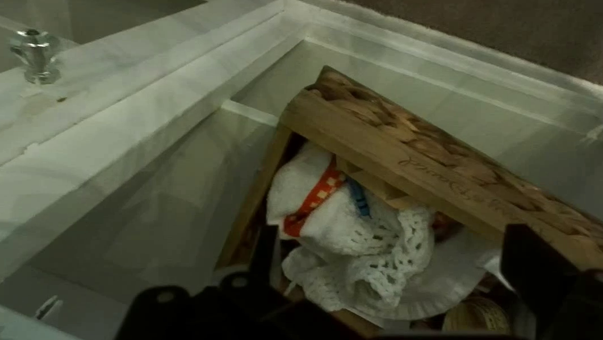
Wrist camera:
Operator: Compare the spot at x=601, y=74 with the white crocheted cloth @ x=369, y=249: which one is closer to the camera? Reply in plain English.
Robot: Going with the white crocheted cloth @ x=369, y=249.
Operator: Compare the wicker basket @ x=432, y=175 with the spot at x=240, y=124: which one is closer to the camera? Reply in plain English.
Robot: Going with the wicker basket @ x=432, y=175.
Operator: Compare the spot at x=111, y=71 with the spot at x=489, y=67: which one is closer to the camera? Reply in plain English.
Robot: Going with the spot at x=111, y=71.
Operator: Compare the spot at x=70, y=67 with the spot at x=238, y=139: which one is closer to the camera? Reply in plain English.
Robot: Going with the spot at x=70, y=67.
Operator: Measure how far the white crocheted cloth @ x=369, y=249 and the spot at x=601, y=74 are from each other. Reply in plain English.
Robot: approx 0.588m
Operator: How far into the scene is the spot at x=183, y=4, counting from the camera? Reply in plain English.
Robot: Looks like 0.689m.
